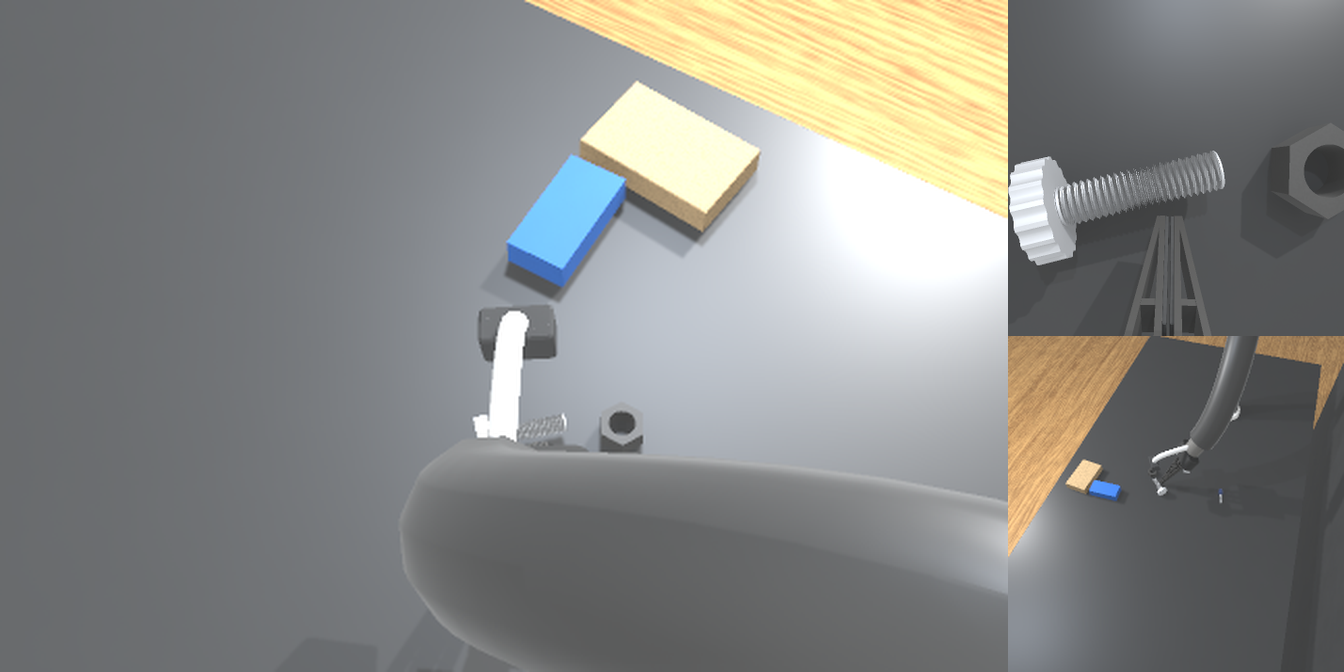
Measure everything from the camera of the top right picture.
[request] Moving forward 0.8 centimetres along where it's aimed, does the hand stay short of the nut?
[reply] Yes.
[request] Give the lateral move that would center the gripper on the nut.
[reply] Right: 6 centimetres.
